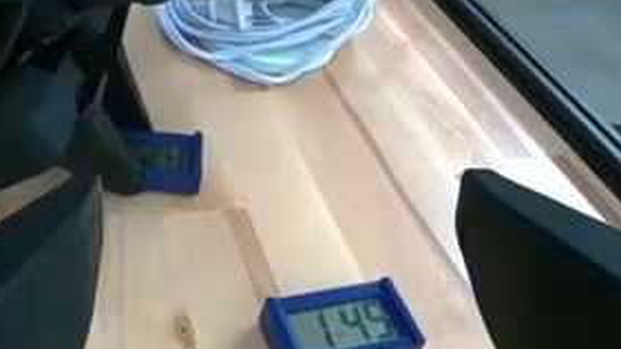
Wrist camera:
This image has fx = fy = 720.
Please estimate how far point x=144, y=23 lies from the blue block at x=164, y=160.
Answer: It's about 153 millimetres.
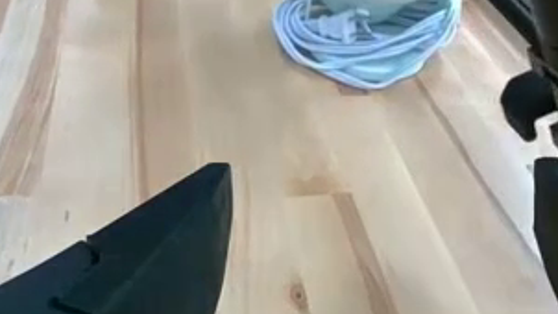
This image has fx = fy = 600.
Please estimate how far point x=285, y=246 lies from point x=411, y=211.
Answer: It's about 83 millimetres.
